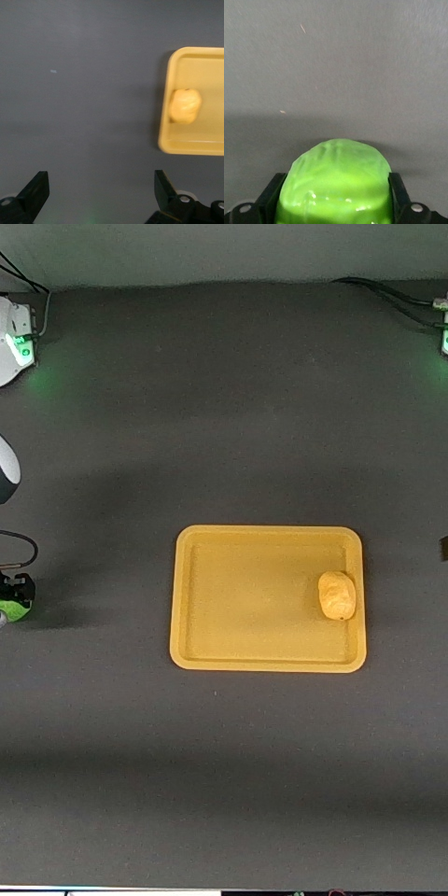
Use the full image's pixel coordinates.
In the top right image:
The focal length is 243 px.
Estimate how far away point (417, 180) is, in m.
0.19
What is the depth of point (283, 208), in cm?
12.3
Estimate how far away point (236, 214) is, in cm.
11.0
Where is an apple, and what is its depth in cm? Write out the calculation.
Position in the image: (334, 187)
Edges: (279, 194), (391, 194)
Apparent span = 391 - 279 = 112 px
Real span: about 6.1 cm
Depth = focal length * real span / apparent span = 243 * 6.1 / 112 = 13.2 cm
